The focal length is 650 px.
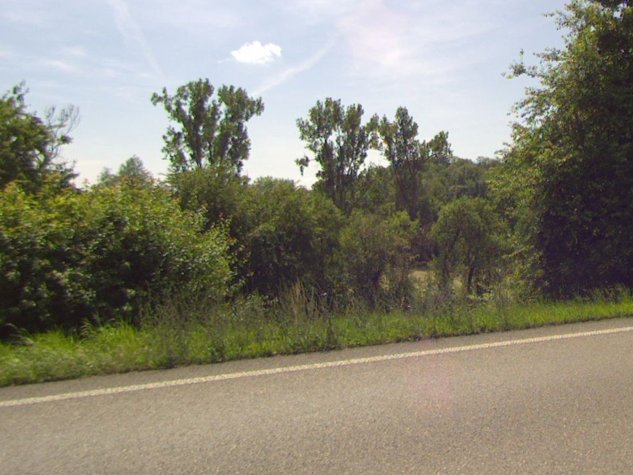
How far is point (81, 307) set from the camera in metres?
7.68

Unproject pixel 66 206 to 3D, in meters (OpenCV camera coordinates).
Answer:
(-2.79, -0.36, 8.03)

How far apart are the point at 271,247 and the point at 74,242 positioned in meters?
22.2

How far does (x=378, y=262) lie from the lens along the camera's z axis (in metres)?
31.8

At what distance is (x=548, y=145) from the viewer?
10.6 metres

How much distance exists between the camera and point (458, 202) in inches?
1314

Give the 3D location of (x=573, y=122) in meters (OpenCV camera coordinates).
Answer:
(4.59, -1.97, 11.08)

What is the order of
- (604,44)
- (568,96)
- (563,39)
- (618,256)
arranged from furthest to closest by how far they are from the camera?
(618,256) > (563,39) > (604,44) > (568,96)

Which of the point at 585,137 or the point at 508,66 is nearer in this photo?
the point at 585,137

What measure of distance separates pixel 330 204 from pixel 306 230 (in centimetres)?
293

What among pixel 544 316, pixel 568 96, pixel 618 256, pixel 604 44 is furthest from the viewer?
pixel 618 256

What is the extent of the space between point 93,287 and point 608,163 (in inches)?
326

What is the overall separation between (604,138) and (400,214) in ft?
74.4

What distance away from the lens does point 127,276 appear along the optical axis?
26.4 ft

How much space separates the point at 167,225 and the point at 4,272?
1748mm

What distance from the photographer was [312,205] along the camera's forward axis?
31.3 m

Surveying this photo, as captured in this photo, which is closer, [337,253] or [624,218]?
[624,218]

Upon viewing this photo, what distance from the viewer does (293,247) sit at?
32.0 meters

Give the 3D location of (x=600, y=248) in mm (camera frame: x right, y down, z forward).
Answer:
(4805, 213, 10540)

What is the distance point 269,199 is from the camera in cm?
3048

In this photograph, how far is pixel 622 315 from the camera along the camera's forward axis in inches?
291

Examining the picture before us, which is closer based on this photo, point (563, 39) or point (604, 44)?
point (604, 44)

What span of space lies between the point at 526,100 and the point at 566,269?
349 cm
